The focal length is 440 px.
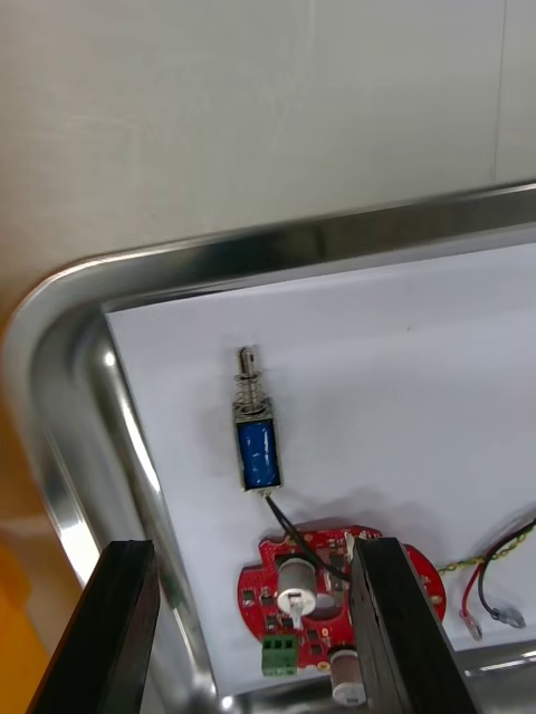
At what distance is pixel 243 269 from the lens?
11.4 centimetres

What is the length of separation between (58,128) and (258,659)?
24.3 centimetres

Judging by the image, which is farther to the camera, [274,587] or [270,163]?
[274,587]

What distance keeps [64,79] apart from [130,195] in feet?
0.113

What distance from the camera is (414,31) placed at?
0.405ft

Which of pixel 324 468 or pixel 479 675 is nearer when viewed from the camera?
pixel 324 468

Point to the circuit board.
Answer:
(423,572)

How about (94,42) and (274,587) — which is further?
(274,587)

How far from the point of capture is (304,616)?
19.8 cm

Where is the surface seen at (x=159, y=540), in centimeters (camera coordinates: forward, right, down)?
(17.8, -4.0, 7.9)

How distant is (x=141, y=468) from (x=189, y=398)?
0.034 m

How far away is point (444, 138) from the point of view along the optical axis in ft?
0.441

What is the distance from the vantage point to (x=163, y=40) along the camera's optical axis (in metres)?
0.120

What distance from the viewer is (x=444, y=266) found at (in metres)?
0.147

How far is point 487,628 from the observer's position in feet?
0.725

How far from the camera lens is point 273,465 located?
154mm

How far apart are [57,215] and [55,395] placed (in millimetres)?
55

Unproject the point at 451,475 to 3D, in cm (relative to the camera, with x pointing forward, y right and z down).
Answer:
(18.1, 8.1, 5.4)
